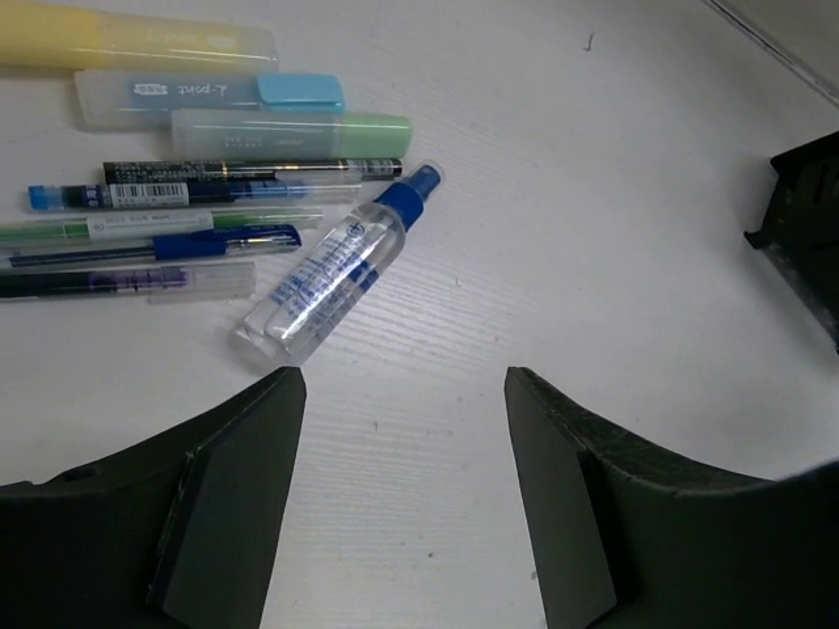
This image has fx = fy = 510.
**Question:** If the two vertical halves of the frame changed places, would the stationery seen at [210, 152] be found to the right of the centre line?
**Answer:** yes

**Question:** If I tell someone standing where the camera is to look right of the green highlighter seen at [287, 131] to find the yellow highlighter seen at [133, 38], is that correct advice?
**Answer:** no

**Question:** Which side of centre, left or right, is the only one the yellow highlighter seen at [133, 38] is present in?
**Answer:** left

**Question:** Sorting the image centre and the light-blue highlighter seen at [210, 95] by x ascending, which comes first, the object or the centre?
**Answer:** the object

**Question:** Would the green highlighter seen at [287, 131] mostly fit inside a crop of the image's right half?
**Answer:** no

